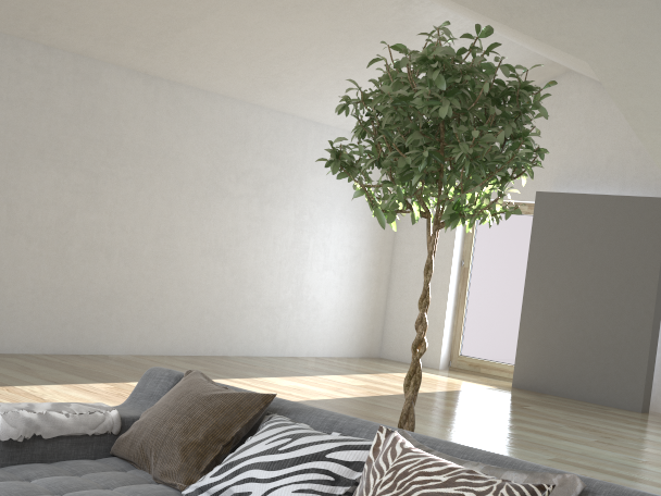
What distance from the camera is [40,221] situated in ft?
29.6

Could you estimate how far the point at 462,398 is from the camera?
9.24m

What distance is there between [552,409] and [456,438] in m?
2.61

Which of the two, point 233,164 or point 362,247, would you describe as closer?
point 233,164

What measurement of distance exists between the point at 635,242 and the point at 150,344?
5127 mm

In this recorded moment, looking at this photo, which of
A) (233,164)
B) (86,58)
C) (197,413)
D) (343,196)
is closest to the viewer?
(197,413)

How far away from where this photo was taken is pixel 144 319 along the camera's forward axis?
9.91 metres

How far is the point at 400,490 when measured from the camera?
232 centimetres

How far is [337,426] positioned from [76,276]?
6.79 m

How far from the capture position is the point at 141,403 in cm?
358

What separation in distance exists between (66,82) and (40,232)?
4.55 feet

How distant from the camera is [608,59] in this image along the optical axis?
658 cm

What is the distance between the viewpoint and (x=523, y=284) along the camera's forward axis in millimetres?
11416

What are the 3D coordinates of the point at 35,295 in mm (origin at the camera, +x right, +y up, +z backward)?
(-2669, -439, -9049)

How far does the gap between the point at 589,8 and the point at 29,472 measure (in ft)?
15.2

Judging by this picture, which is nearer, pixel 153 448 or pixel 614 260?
pixel 153 448

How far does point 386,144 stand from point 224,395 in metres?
0.97

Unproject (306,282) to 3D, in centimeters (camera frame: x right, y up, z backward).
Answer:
(-28, -41, -1151)

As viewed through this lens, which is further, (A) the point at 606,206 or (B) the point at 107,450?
(A) the point at 606,206

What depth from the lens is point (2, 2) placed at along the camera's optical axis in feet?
27.0

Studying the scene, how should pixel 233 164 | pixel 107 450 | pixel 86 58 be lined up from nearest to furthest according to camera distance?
pixel 107 450 → pixel 86 58 → pixel 233 164

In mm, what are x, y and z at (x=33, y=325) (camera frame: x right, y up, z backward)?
(-2694, -717, -9049)

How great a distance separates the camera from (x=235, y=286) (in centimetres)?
1073
